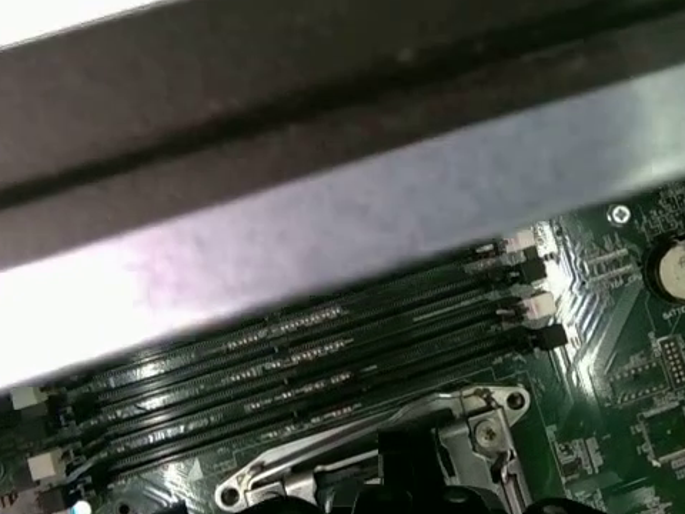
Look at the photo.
1. Pixel (x=588, y=441) vs pixel (x=92, y=86), which is nearer the lens?
Pixel (x=92, y=86)
2. Is pixel (x=544, y=431) farther from the camera than pixel (x=216, y=102), or is it the other way around?
Pixel (x=544, y=431)
3. Could you estimate how far pixel (x=203, y=317) is from the camera? [meters]
0.033 metres
4. For this image, determine the depth of pixel (x=390, y=33). [meters]
0.032 metres
5. How far away from the viewer does pixel (x=223, y=496) sit? [meters]
0.180 metres
6. What's the straight distance from pixel (x=588, y=441) over to pixel (x=544, y=431)? [meters]
0.015 metres
